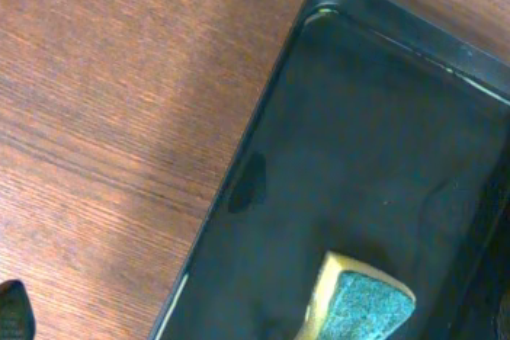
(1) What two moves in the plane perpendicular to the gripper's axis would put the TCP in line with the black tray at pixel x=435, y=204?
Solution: right by 4.3 in, down by 3.9 in
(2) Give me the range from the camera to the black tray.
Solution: 11.9 in
